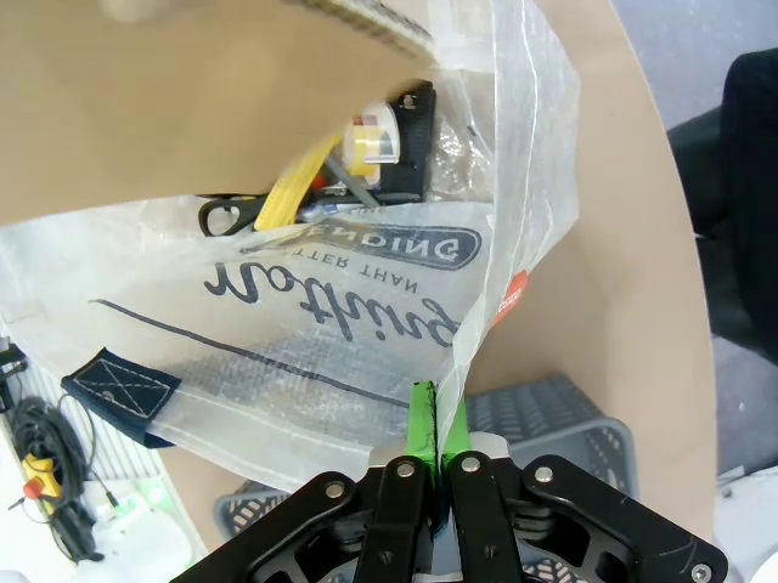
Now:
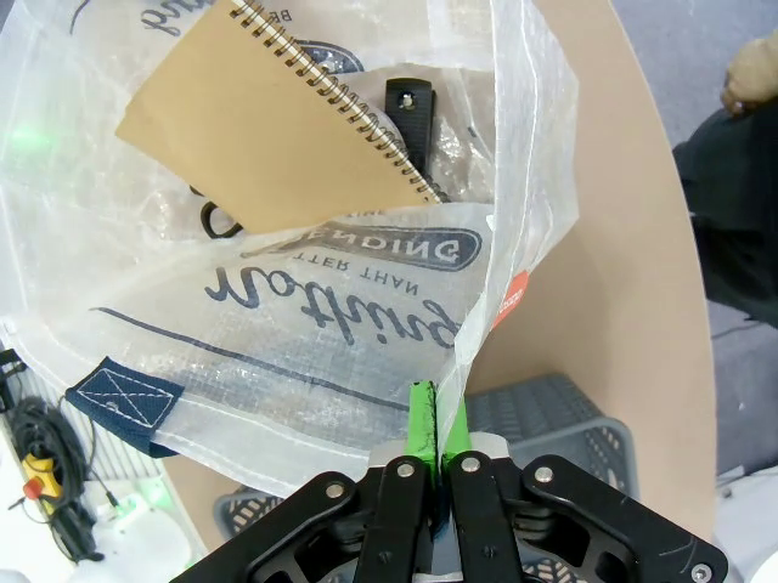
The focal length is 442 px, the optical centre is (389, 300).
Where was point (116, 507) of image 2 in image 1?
[115, 507]
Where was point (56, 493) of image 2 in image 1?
[56, 493]
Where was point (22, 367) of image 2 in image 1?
[22, 367]
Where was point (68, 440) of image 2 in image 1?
[68, 440]
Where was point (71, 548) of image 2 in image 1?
[71, 548]
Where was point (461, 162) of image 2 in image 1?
[461, 161]
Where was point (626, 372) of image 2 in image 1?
[626, 372]
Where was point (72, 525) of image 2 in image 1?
[72, 525]
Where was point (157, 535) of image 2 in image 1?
[157, 534]
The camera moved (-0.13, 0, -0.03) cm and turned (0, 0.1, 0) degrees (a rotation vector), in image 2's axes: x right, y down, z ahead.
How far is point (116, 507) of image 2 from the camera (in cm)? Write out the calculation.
In image 1: (115, 507)
Lens distortion: too large to triangulate
Depth by eye ≈ 61.1 cm
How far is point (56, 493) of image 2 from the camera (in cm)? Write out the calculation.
In image 1: (56, 493)
Lens distortion: too large to triangulate
Depth by eye ≈ 63.3 cm
